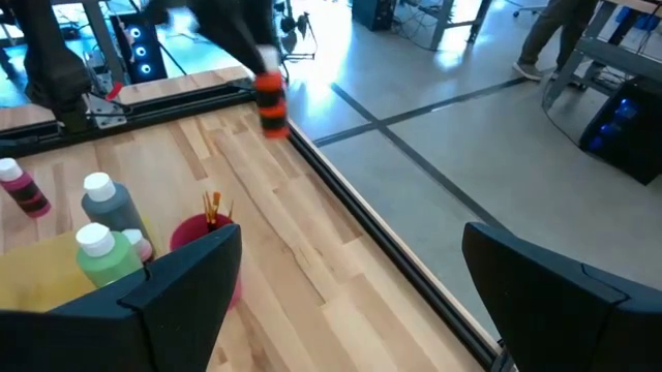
Prompt: To put the grey-blue bottle at x=109, y=207 at the image centre by sliding the object itself, should it move right or left?
Response: Right.

Prompt: If the gripper moved sideways into the grey-blue bottle at x=109, y=207, which side of the gripper, left or right, would trail behind the contact, as the camera sees it?
Response: Right.

Prompt: If the photo were rotated 360 degrees, which side would the magenta cup end up on, right or left?
Response: Left.

Prompt: Between the magenta cup and the image centre, which has the larger pixel x-coordinate, the object or the centre?
Response: The centre.

